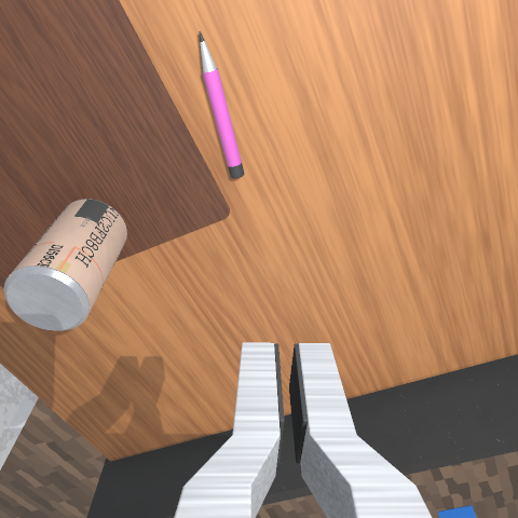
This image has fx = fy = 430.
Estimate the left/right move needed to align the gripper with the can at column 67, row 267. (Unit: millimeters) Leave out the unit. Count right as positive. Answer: -153
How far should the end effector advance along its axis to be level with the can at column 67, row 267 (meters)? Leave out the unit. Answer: 0.180
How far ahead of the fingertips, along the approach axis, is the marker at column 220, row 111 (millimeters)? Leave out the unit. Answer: 277
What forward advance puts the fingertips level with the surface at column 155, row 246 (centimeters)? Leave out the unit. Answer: 28.6
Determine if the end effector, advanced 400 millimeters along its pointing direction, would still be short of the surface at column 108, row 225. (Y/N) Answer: N
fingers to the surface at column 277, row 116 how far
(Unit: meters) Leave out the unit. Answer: 0.289
